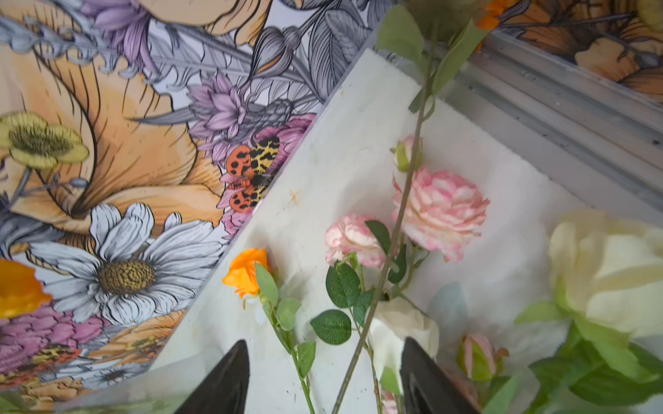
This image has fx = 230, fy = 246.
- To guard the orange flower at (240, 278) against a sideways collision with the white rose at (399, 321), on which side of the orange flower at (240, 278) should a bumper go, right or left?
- right
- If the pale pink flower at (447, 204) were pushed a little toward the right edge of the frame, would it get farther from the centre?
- yes
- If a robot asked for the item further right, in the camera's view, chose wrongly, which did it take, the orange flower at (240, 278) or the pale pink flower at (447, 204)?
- the orange flower
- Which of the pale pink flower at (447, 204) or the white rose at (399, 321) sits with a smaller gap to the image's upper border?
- the pale pink flower
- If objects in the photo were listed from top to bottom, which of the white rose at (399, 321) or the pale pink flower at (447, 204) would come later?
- the white rose
